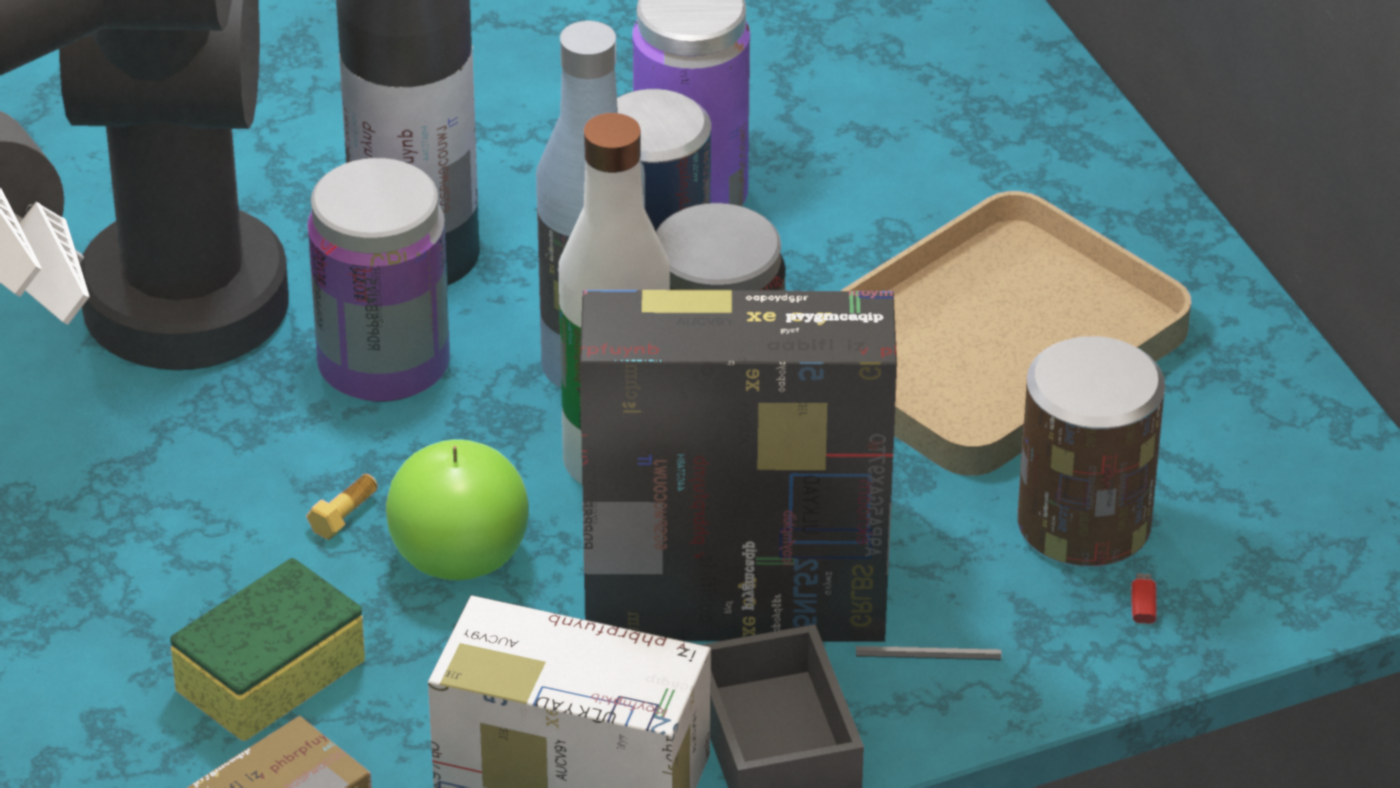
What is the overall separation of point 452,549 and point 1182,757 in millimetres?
851

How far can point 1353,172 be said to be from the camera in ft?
8.471

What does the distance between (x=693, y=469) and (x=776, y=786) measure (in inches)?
6.65

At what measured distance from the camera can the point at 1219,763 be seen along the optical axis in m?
2.998

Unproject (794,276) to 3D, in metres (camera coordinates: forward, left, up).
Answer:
(2.604, -0.056, 0.069)

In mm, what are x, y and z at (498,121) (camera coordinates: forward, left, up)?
(2716, 124, 167)

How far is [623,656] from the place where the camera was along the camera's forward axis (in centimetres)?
224.9

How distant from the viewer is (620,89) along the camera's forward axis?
107.90 inches

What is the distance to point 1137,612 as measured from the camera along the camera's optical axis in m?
2.379

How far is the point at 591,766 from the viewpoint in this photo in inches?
88.16

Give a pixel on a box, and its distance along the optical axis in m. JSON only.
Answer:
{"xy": [737, 461], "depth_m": 2.286}

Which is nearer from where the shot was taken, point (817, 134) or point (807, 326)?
point (807, 326)

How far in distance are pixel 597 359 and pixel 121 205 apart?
1.277 ft

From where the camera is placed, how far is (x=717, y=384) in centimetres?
225.1

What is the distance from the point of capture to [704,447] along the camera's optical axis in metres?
2.279

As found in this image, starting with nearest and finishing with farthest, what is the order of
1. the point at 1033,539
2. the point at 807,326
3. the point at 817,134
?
1. the point at 807,326
2. the point at 1033,539
3. the point at 817,134

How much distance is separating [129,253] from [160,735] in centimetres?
33.4

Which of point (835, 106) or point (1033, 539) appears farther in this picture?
point (835, 106)
